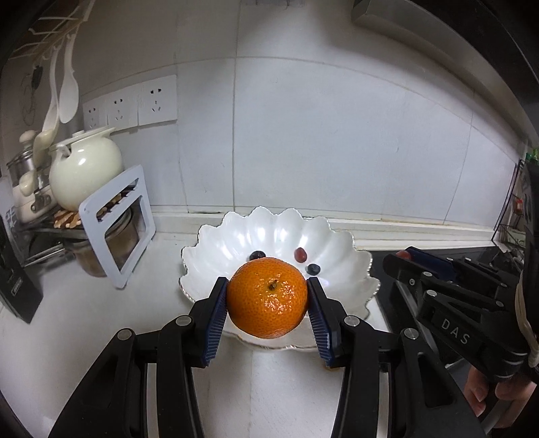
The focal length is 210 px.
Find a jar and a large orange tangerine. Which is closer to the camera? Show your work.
Jar: pixel (118, 229), depth ≈ 29.4 cm
Large orange tangerine: pixel (267, 296), depth ≈ 9.4 cm
Comparison: 9.4 < 29.4
Answer: large orange tangerine
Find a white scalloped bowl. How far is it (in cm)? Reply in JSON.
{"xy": [350, 263], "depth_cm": 32.6}
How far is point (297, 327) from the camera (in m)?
0.26
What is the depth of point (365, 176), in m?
0.39
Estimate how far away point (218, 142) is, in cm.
35.1
